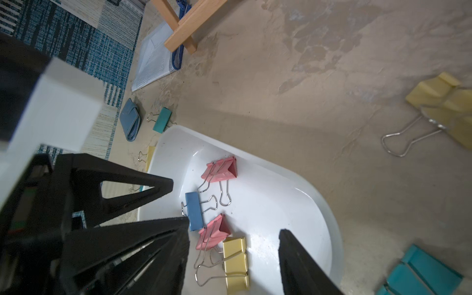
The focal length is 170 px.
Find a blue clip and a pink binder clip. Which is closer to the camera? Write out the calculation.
Blue clip: pixel (194, 210), depth: about 25.0 cm
Pink binder clip: pixel (220, 231), depth: about 21.4 cm
Depths: 21.4 < 25.0
Closer: pink binder clip
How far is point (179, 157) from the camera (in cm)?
27.2
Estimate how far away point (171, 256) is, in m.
0.074
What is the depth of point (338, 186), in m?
0.159
